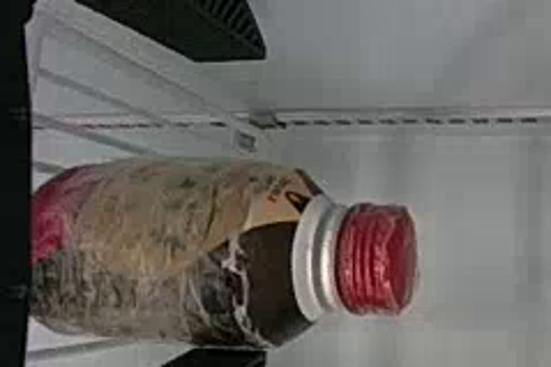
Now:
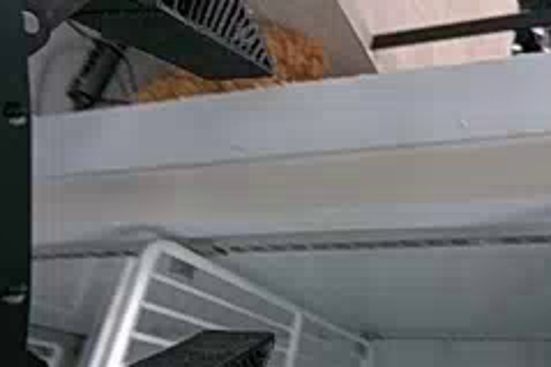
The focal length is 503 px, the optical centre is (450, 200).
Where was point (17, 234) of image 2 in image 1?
on the gripper
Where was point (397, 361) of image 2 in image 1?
[313, 164]
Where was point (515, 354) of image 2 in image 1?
[513, 149]
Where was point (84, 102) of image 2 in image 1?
out of view
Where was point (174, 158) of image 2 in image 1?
out of view
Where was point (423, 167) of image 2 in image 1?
out of view
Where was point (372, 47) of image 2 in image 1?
out of view
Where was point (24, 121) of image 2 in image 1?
on the gripper
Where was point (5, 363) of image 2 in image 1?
on the gripper
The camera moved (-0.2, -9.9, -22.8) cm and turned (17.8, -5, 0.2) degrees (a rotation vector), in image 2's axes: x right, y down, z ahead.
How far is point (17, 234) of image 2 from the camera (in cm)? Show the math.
Same point in image 1: it moves with the camera, so can't triangulate
Estimated depth ≈ 7.9 cm
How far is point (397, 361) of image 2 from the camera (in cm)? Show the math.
Same point in image 1: (313, 164)
Lens distortion: small
Without the rotation = (313, 164) rotated by (-17.8, 5, -0.2) degrees = (357, 322)
Shift in x = 357 - 397 = -40 px
Pixels from centre = 357 - 450 = -93 px
Depth = (focal length · move right - pixels from centre · move ahead) / shift = (503 · (-0.2) - (-93) · (-22.8)) / (-40) = (-100.6 - 2120.4) / (-40) = -2221 / (-40) = 55.5 cm
